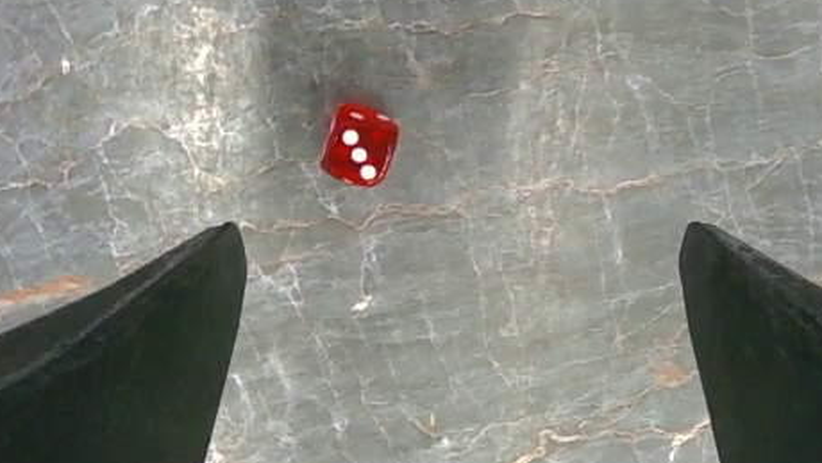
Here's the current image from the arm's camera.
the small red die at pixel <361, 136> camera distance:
20.3 centimeters.
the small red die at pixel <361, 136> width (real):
1.7 centimeters.
